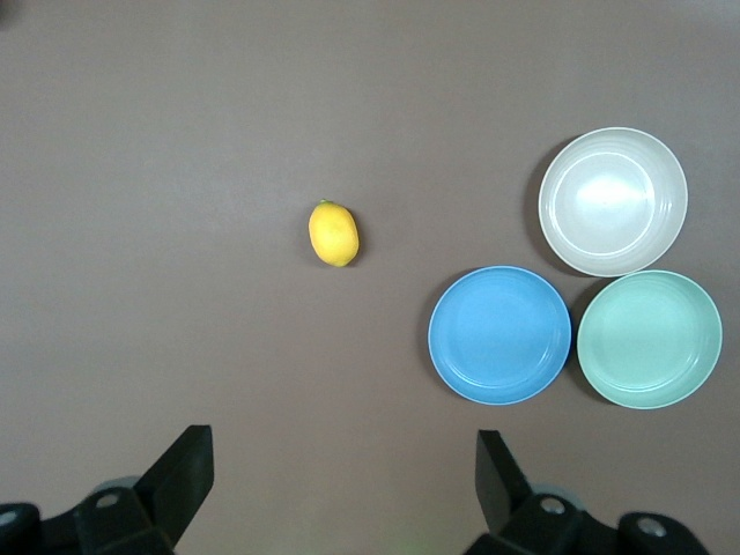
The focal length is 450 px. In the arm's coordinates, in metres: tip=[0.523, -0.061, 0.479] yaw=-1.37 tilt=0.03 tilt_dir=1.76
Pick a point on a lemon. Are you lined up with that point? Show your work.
Lemon: at (332, 230)
Where the gripper would land: (378, 296)
Gap right in the picture ≈ -0.056 m
Gap up in the picture ≈ 0.093 m
Picture right, in the arm's axes = (cos(yaw), sin(yaw)) = (cos(-1.37), sin(-1.37)) = (0.199, -0.980)
Picture up, in the arm's axes = (-sin(yaw), cos(yaw)) = (0.980, 0.199)
Move = gap right × picture right + gap up × picture up = -0.056 × (0.199, -0.980) + 0.093 × (0.980, 0.199) = (0.080, 0.073) m
Goal = tip + move = (0.523, -0.061) + (0.080, 0.073) = (0.603, 0.012) m
Length of the move = √(0.080² + 0.073²) = 0.108 m
Lined up (within 0.02 m)? 0.108 ≥ 0.02, so no
